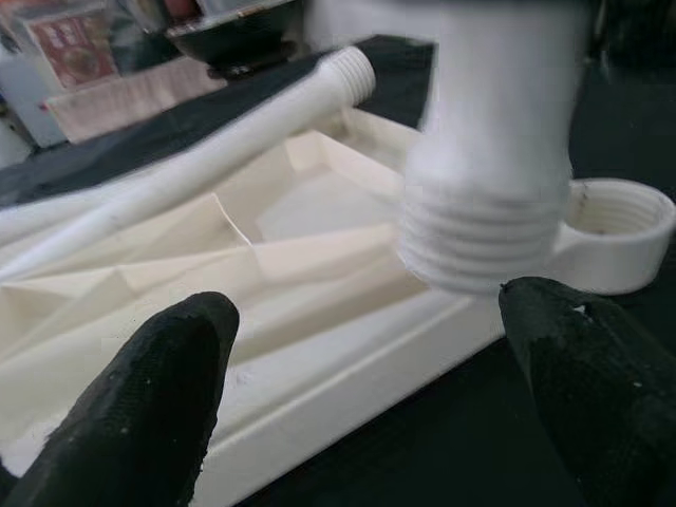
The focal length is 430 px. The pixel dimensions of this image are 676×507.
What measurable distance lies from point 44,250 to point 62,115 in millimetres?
1136

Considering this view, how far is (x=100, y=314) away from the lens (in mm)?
261

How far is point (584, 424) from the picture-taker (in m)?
0.07

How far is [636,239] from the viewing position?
186 mm

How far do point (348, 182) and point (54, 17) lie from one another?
4.026 ft

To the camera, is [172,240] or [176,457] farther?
[172,240]

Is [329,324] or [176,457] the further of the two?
[329,324]

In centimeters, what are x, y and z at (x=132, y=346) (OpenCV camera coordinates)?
(-3.5, 1.5, 7.1)

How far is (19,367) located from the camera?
228 mm

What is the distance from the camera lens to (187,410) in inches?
2.84

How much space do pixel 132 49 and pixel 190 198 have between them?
1.11 m

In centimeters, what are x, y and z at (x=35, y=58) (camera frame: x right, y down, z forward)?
(-84.3, -53.7, 117.8)

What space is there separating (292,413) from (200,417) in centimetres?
9.0

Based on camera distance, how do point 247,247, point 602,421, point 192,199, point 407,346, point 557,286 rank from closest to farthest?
point 602,421, point 557,286, point 407,346, point 247,247, point 192,199

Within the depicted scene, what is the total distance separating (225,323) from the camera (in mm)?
94

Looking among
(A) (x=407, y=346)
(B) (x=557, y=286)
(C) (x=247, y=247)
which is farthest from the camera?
(C) (x=247, y=247)

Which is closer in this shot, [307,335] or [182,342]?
[182,342]

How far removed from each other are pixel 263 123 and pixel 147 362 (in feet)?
1.13

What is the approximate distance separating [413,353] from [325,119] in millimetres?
280

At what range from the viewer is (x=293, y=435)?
16.3cm

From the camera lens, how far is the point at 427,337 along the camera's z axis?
0.17 meters

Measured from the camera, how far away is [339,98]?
1.274 feet

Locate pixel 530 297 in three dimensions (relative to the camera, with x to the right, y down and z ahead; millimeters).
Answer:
(39, 9, 88)
